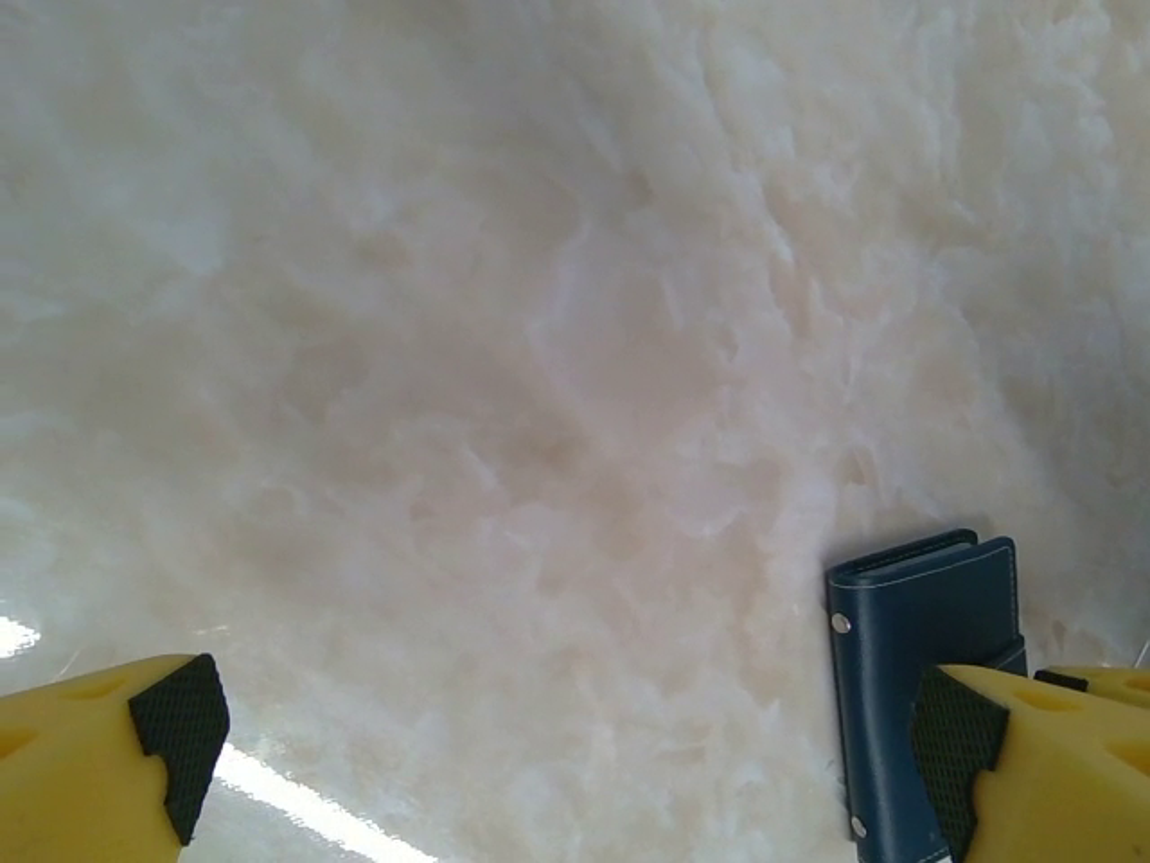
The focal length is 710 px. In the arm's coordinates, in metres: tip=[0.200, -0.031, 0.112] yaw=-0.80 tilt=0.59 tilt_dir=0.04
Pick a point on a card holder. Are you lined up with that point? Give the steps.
Card holder: pixel (917, 606)
Where the gripper would land: (408, 556)
Offset right in the image ≈ 0.163 m
Offset up in the image ≈ -0.024 m
Image right, in the arm's axes = (cos(yaw), sin(yaw)) = (cos(-0.80), sin(-0.80)) = (0.697, -0.717)
Image up, in the arm's axes = (-sin(yaw), cos(yaw)) = (0.717, 0.697)
Move = offset right × image right + offset up × image up = 0.163 × (0.697, -0.717) + (-0.024) × (0.717, 0.697) = (0.096, -0.134) m
Target = tip + move = (0.200, -0.031) + (0.096, -0.134) = (0.296, -0.165) m
Length of the move = √(0.096² + (-0.134)²) = 0.165 m
Lined up (within 0.02 m)? 0.165 ≥ 0.02, so no
